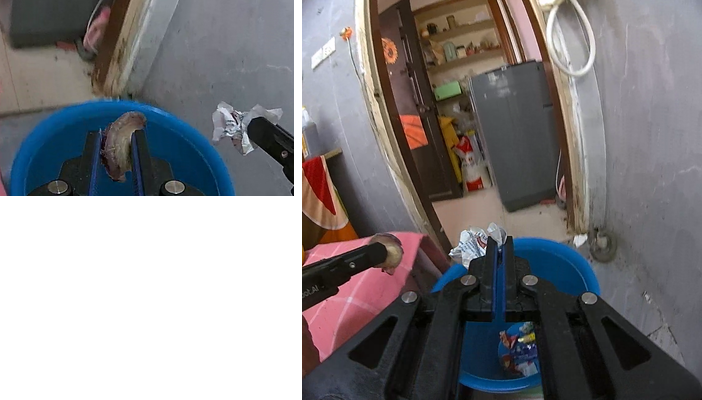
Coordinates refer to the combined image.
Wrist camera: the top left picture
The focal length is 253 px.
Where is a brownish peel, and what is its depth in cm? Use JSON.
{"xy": [122, 142], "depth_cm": 11.0}
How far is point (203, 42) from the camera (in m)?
0.736
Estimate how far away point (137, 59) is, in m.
0.919
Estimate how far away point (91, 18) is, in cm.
115.6
